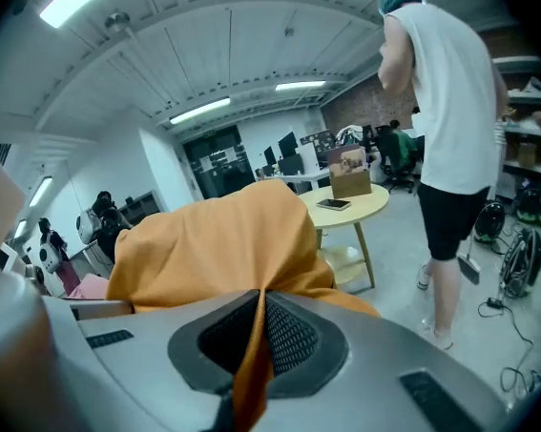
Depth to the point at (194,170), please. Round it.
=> About 401 cm.
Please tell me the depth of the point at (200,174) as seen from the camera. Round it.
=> About 410 cm.
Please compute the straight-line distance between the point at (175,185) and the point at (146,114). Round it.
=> About 151 cm.
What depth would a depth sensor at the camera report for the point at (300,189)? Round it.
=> About 238 cm.
